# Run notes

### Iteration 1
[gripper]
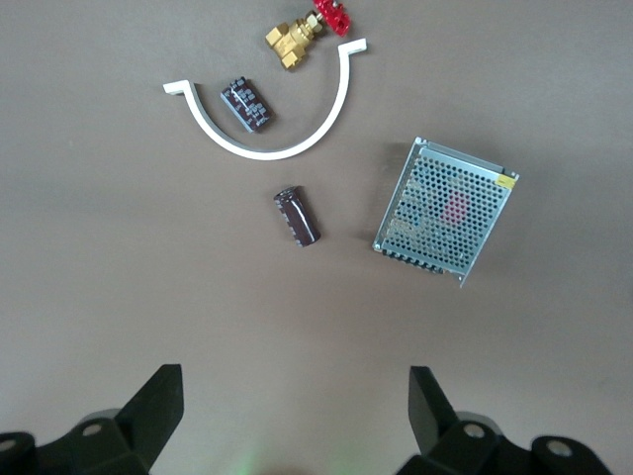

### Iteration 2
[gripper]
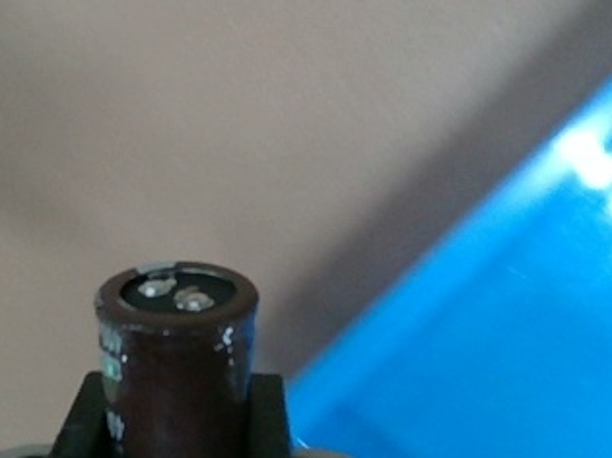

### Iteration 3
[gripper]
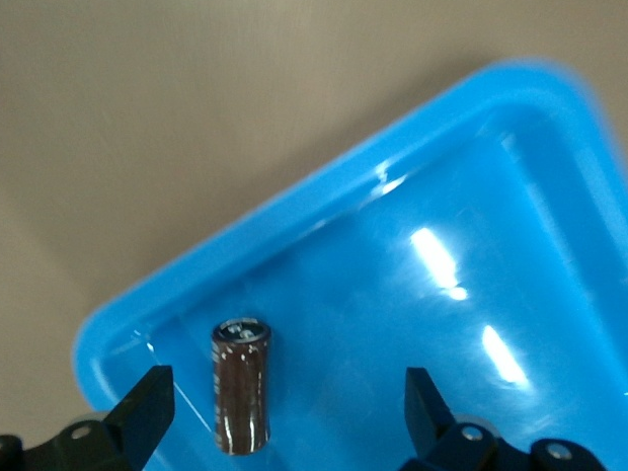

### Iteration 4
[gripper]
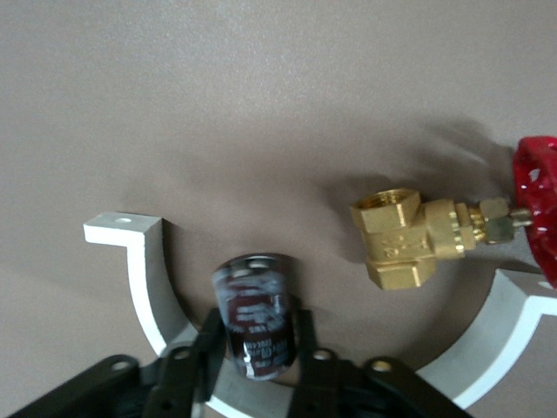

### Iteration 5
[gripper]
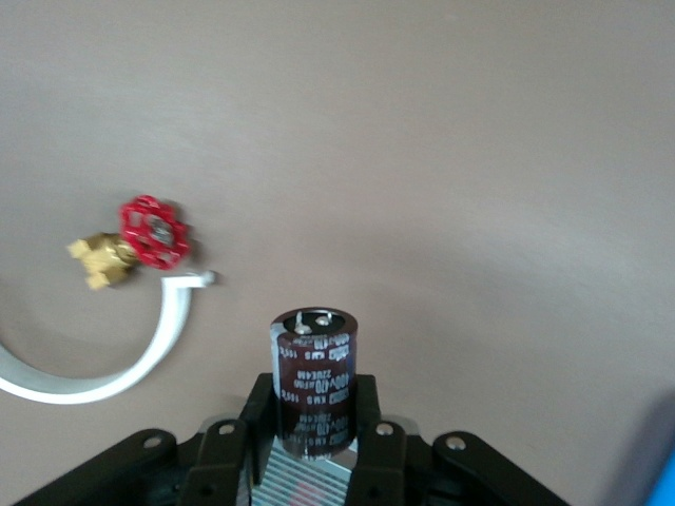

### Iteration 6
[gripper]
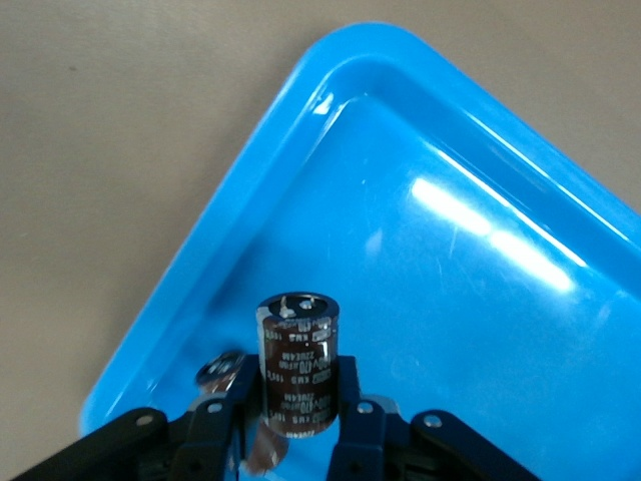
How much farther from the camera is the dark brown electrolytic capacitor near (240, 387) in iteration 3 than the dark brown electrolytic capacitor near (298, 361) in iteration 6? 4.9 centimeters
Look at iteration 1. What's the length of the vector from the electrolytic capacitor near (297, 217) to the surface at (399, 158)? 12.4 centimeters
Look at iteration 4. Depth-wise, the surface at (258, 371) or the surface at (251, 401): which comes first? the surface at (258, 371)
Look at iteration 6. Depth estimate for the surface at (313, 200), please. 19.7 centimeters
